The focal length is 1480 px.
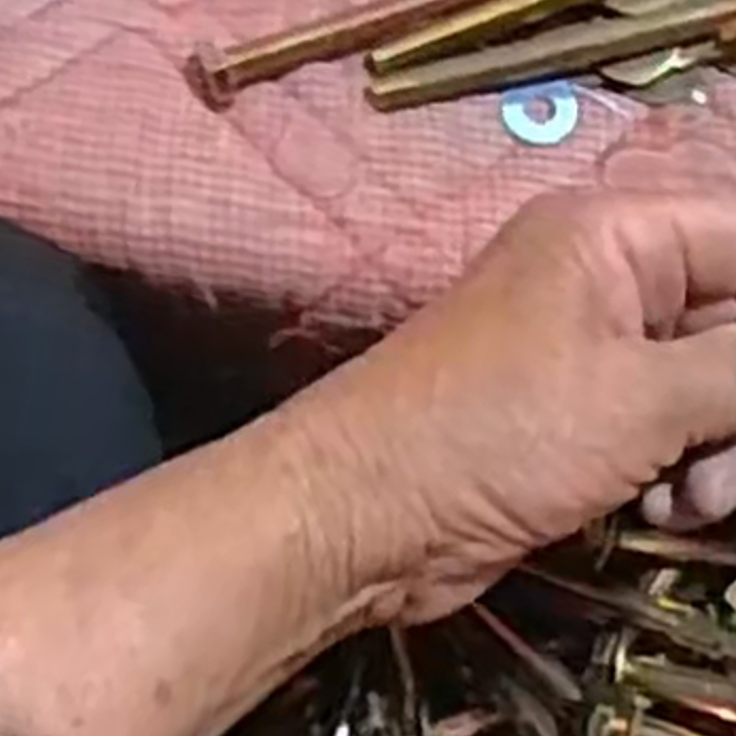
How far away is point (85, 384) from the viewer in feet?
1.127

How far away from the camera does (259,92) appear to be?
1.247ft

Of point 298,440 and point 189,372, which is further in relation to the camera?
point 189,372

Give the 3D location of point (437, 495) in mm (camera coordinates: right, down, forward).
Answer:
(13, 24, 285)

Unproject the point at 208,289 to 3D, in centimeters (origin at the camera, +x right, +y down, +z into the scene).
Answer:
(-4.0, -2.0, 37.5)

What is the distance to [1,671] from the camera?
0.262 m

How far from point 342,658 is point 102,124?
0.217 metres

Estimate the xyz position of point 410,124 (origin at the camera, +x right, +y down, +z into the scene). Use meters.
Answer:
(0.011, -0.063, 0.378)

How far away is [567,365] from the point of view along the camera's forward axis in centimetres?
28.9

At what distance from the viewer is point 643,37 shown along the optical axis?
1.260ft

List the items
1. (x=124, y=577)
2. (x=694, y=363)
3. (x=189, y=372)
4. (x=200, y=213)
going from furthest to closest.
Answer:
1. (x=189, y=372)
2. (x=200, y=213)
3. (x=694, y=363)
4. (x=124, y=577)

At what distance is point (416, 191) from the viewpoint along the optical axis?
0.371m

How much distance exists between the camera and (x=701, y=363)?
11.79 inches

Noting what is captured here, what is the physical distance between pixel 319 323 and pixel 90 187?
6.6 cm

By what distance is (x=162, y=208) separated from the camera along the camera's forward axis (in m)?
0.367

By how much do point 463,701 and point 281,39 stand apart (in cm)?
22.4

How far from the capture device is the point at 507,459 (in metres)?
0.284

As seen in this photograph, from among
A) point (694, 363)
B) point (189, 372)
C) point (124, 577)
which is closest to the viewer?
point (124, 577)

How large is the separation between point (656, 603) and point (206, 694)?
0.644 ft

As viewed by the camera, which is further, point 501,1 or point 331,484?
point 501,1

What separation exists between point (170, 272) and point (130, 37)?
66mm

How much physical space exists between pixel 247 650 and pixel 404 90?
0.535 ft

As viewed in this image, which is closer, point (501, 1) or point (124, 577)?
point (124, 577)
